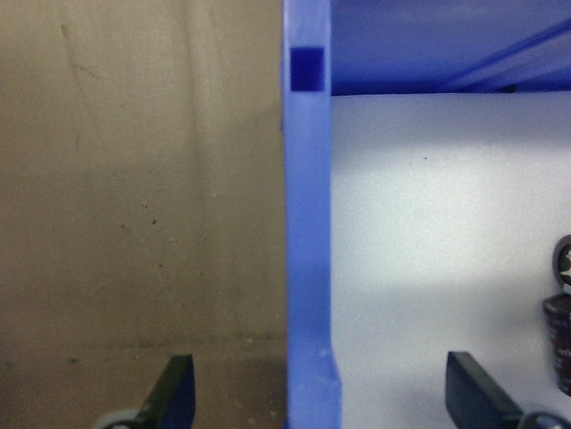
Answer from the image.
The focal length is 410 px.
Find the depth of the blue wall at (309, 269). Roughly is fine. 0.10 meters
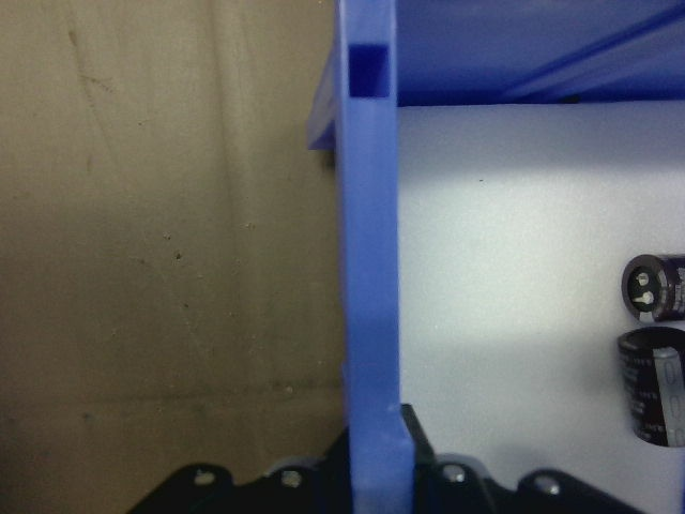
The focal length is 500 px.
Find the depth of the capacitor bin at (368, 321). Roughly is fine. 0.10 meters
